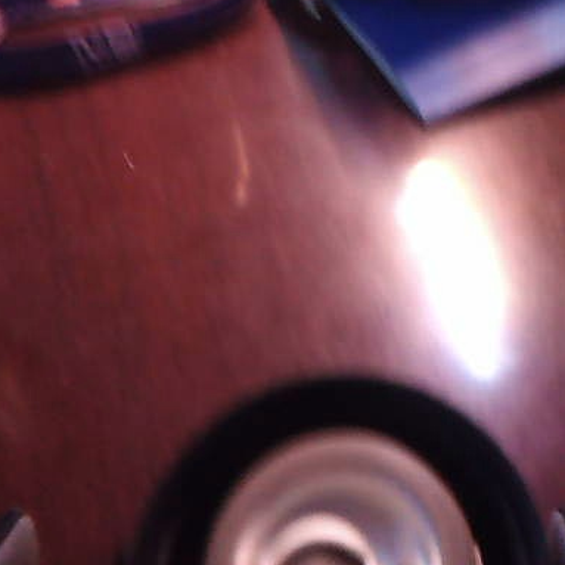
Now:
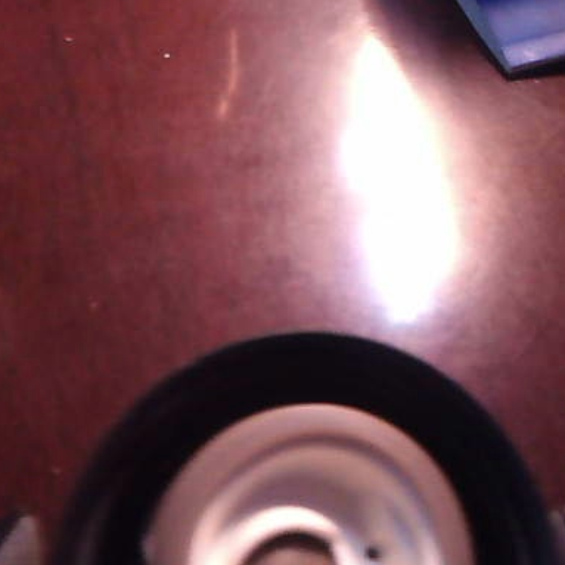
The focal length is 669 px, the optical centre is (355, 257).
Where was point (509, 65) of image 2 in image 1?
[426, 117]
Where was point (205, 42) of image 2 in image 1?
[162, 145]
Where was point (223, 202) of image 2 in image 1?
[178, 279]
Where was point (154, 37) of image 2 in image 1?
[119, 149]
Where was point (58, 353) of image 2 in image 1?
[43, 425]
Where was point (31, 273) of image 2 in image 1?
[21, 363]
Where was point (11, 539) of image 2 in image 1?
on the gripper
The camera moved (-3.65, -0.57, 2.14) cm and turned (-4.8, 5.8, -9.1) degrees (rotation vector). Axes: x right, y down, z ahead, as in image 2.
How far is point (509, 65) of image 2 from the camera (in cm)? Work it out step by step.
Same point in image 1: (426, 117)
Lens distortion: small
With the camera's turn undone = (426, 117) rotated by (4.8, -5.8, 9.1) degrees = (385, 67)
Disparity in x = 385 - 509 = -124 px
Pixels from centre = 385 - 355 = 30 px
Depth = (focal length * move right - pixels from centre * move ahead) / disparity = (669 * (-3.65) - 30 * 2.14) / (-124) = (-2441.85 - 64.2) / (-124) = -2506.05 / (-124) = 20.2 cm
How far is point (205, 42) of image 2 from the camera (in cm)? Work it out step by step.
Same point in image 1: (162, 145)
Lens distortion: small
With the camera's turn undone = (162, 145) rotated by (4.8, -5.8, 9.1) degrees = (108, 45)
Disparity in x = 108 - 205 = -97 px
Pixels from centre = 108 - 355 = -247 px
Depth = (focal length * move right - pixels from centre * move ahead) / disparity = (669 * (-3.65) - (-247) * 2.14) / (-97) = (-2441.85 - (-528.58)) / (-97) = -1913.27 / (-97) = 19.7 cm
